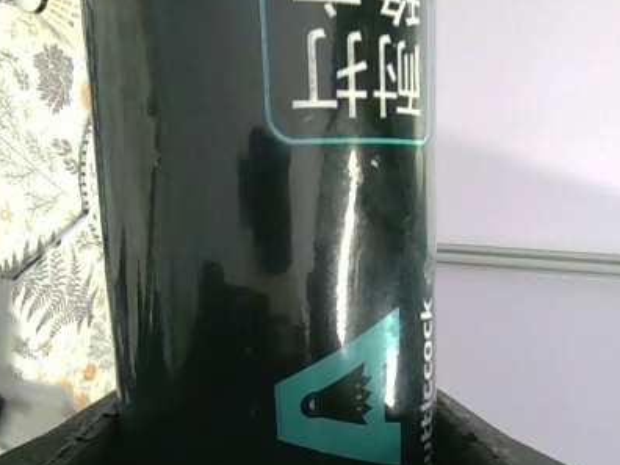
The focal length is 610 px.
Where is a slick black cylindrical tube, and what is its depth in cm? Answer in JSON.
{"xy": [255, 249], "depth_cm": 9.5}
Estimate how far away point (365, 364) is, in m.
0.10
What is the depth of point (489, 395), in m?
1.01
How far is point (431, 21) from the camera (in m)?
0.11
